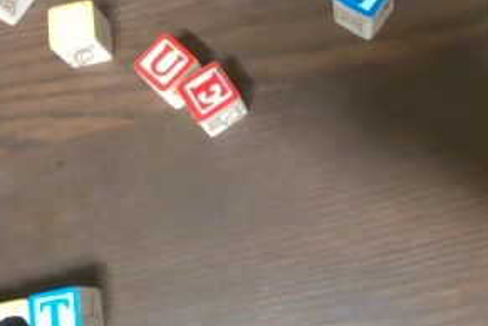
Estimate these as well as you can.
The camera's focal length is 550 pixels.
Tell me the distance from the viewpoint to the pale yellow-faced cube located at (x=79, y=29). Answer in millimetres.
I'd say 350 millimetres.
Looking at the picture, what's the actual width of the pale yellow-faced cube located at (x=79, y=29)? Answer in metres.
Something like 0.039 metres.
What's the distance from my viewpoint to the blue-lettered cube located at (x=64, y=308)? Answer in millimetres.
The depth is 304 millimetres.
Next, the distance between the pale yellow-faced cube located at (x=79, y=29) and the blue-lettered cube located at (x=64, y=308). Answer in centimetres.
Around 17.4 centimetres.
